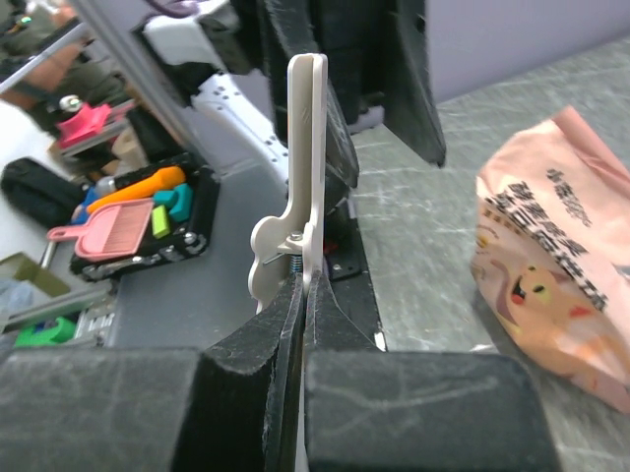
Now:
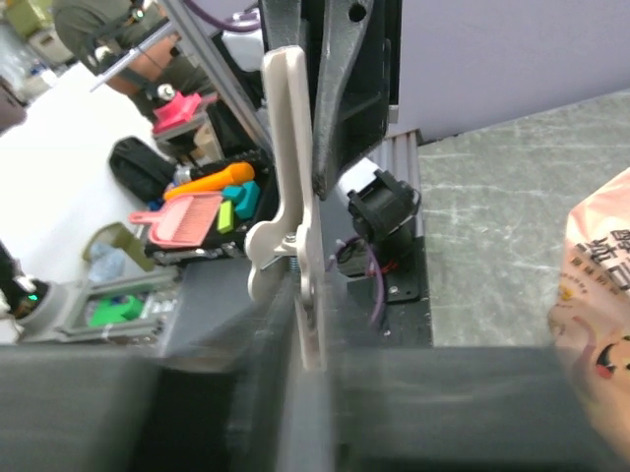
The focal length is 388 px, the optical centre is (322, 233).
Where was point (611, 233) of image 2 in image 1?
[508, 186]
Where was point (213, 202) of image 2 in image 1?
[143, 208]
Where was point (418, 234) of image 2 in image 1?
[352, 216]
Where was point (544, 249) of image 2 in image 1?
[460, 215]
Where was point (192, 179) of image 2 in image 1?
[117, 188]
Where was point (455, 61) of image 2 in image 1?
hidden
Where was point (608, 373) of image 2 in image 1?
[522, 299]
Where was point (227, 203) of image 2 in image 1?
[160, 207]
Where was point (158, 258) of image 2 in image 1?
[89, 273]
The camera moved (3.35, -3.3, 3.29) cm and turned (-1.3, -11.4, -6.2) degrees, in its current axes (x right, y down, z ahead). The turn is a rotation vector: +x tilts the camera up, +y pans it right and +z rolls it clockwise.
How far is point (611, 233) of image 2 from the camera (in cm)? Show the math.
Same point in image 1: (508, 186)
Lens distortion: small
With the camera's turn undone = (508, 186) rotated by (1.3, 11.4, 6.2) degrees = (620, 198)
Shift in y = 198 - 233 = -35 px
Pixels from centre = 198 - 233 = -35 px
Depth = (focal length * move down - pixels from centre * move ahead) / shift = (388 * (-3.3) - (-35) * 3.29) / (-35) = (-1280.4 - (-115.15)) / (-35) = -1165.25 / (-35) = 33.3 cm
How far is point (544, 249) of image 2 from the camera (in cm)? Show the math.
Same point in image 1: (460, 215)
Lens distortion: small
With the camera's turn undone = (460, 215) rotated by (1.3, 11.4, 6.2) degrees = (557, 225)
Shift in y = 225 - 249 = -24 px
Pixels from centre = 225 - 233 = -8 px
Depth = (focal length * move down - pixels from centre * move ahead) / shift = (388 * (-3.3) - (-8) * 3.29) / (-24) = (-1280.4 - (-26.32)) / (-24) = -1254.08 / (-24) = 52.3 cm
